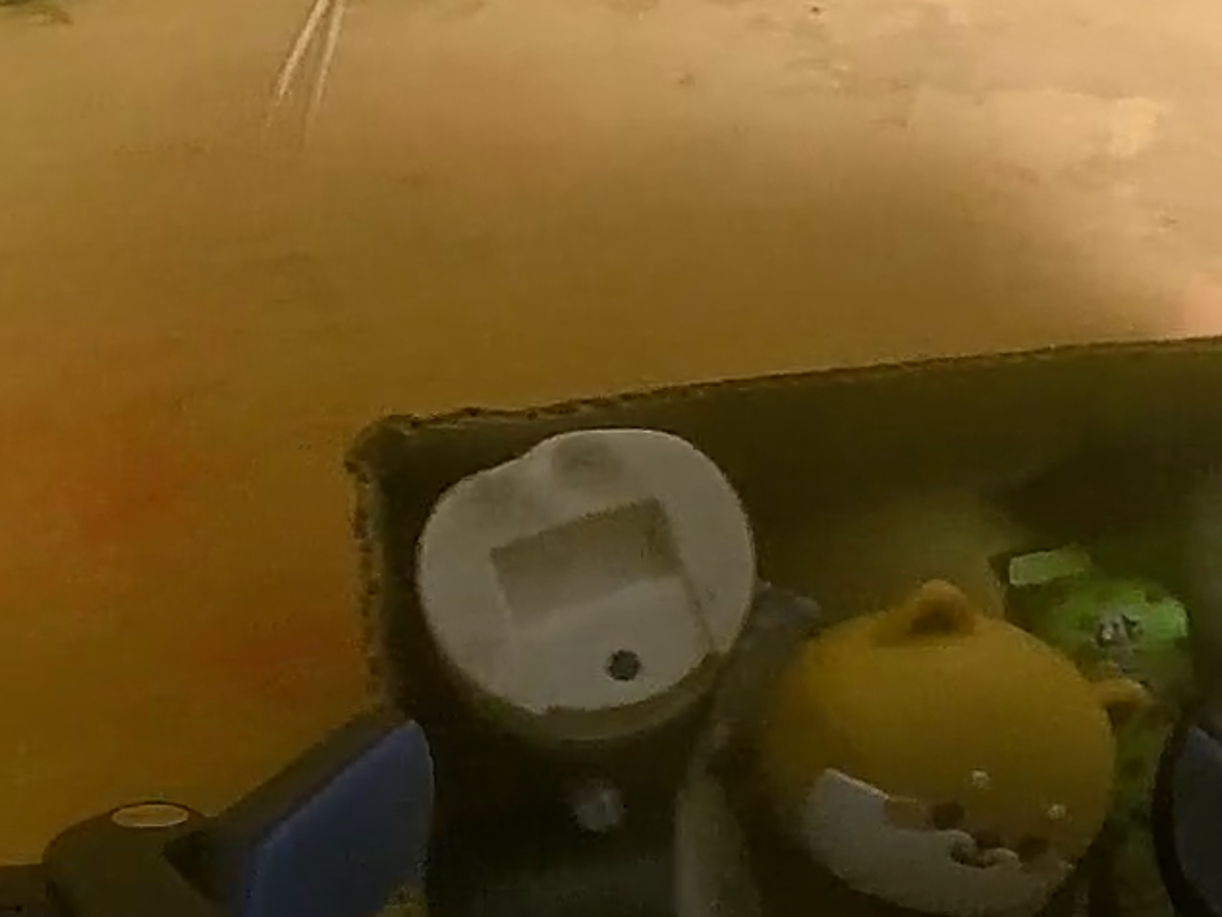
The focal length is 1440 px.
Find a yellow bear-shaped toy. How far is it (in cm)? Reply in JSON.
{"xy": [939, 755], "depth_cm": 23.4}
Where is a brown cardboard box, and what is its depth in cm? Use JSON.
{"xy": [1089, 441], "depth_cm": 28.8}
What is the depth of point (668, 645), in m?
0.207
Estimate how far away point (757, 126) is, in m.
0.352
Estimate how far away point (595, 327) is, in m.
0.320
